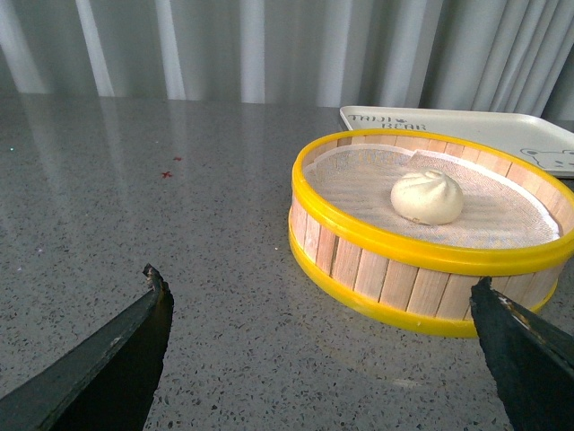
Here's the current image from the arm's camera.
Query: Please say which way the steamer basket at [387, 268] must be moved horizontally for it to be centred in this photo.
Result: left
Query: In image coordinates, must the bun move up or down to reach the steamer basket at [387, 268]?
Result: down
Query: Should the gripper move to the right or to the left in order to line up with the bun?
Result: right
